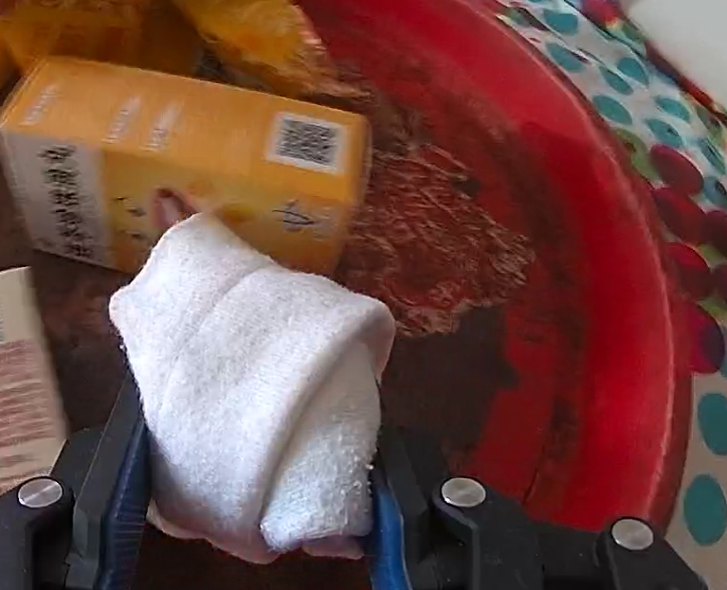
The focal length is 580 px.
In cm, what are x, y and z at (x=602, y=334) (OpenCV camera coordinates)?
(7.5, 1.4, 17.1)

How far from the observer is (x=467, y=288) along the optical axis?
18.3 centimetres

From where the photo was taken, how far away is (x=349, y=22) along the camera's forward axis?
0.24 m

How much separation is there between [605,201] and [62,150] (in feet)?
0.54

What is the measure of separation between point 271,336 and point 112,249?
7.0 cm

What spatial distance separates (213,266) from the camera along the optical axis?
107 millimetres

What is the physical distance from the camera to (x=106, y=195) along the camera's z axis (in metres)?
0.13

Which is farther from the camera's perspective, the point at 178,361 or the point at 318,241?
the point at 318,241

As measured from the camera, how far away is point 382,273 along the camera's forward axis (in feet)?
0.59

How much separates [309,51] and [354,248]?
2.43 inches

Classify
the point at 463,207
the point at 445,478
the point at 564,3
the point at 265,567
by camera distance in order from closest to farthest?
the point at 445,478
the point at 265,567
the point at 463,207
the point at 564,3

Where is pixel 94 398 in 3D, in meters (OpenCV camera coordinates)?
(-0.066, 0.027, 0.134)

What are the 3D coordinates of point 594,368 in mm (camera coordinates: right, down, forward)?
(71, 23, 168)

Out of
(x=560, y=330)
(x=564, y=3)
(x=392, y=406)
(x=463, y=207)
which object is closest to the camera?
(x=392, y=406)

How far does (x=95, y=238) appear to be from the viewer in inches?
5.53

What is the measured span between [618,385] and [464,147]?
0.363 ft

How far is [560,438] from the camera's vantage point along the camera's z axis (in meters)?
0.16

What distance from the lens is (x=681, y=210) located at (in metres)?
0.24

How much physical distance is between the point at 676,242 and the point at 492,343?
11.8cm

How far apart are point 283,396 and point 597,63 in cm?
28.6

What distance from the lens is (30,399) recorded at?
4.00 inches

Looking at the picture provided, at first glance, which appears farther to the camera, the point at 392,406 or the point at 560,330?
the point at 560,330

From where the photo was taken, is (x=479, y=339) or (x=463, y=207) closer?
(x=479, y=339)
